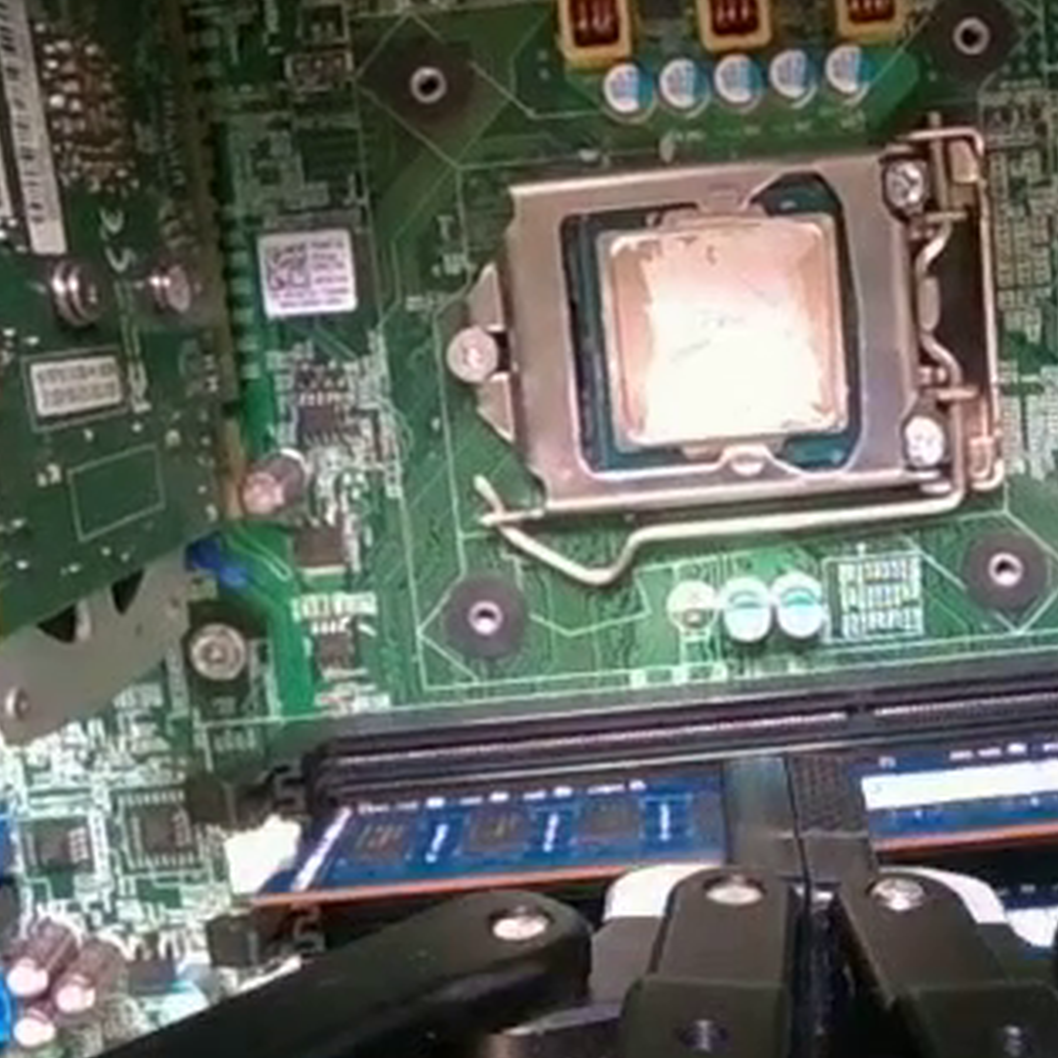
[INFO] the processor socket at [721, 339] grip opening: 5.1 cm
[INFO] camera range to the processor socket at [721, 339]: 18.3 cm
[INFO] true length of the processor socket at [721, 339]: 7.3 cm
[INFO] the green motherboard at [359, 103] camera depth: 18.4 cm
